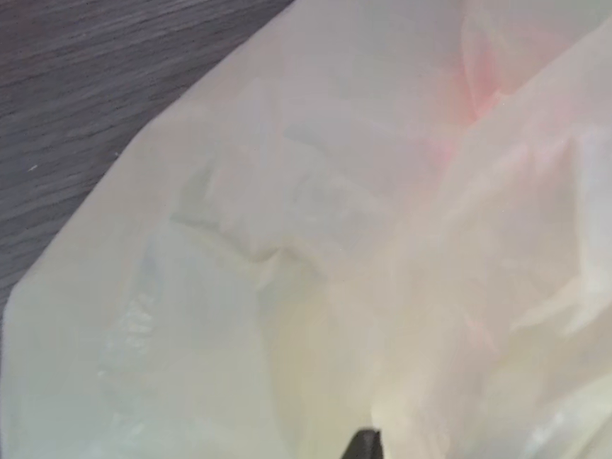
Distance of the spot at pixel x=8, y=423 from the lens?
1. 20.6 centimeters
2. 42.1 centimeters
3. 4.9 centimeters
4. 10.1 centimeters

1

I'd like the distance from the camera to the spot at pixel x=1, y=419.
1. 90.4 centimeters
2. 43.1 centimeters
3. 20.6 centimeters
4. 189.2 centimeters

3

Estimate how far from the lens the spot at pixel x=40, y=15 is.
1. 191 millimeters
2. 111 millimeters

1

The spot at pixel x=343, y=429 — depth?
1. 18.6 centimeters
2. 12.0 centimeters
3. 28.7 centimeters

1

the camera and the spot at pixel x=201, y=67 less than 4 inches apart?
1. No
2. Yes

1

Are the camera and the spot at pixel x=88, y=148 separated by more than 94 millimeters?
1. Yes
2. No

1

